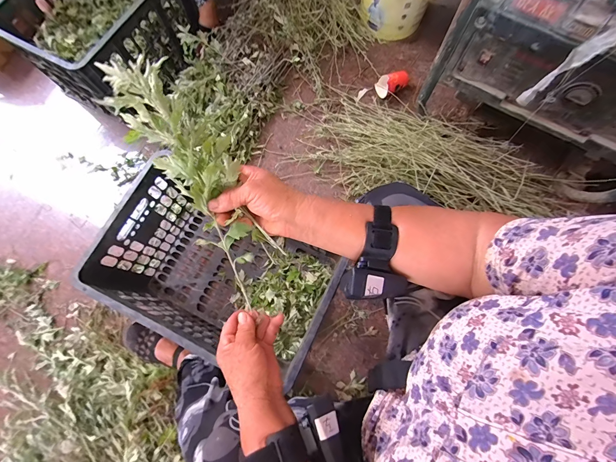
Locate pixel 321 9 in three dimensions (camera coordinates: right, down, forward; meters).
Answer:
(0.052, -0.864, 1.142)

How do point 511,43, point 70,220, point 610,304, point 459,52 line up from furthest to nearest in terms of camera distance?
point 70,220 > point 459,52 > point 511,43 > point 610,304

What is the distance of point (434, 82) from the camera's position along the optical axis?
0.816m

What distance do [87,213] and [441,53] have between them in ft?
3.697

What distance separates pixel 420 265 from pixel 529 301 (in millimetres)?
101

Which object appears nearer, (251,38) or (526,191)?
(526,191)

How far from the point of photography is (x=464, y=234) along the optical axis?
1.023ft

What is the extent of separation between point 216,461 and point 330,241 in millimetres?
293

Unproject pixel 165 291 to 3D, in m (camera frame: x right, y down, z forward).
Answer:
(-0.403, 0.170, 0.830)

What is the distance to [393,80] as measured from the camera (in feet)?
3.249

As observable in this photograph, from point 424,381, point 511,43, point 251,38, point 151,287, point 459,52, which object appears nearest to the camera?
point 424,381

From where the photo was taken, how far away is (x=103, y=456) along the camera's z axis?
0.630 meters

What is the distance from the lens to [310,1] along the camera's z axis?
1.158 metres

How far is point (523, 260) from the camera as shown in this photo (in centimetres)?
26.3

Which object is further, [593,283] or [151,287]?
[151,287]

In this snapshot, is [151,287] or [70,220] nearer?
[151,287]

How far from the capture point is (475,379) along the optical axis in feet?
0.734

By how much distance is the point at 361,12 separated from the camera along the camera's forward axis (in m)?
1.131

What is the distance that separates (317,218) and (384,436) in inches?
10.72

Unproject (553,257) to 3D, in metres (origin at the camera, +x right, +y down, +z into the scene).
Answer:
(0.201, 0.021, 0.240)

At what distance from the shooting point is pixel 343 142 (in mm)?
915

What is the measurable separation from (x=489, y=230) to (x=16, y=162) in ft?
4.610

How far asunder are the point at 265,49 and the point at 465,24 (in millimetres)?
664
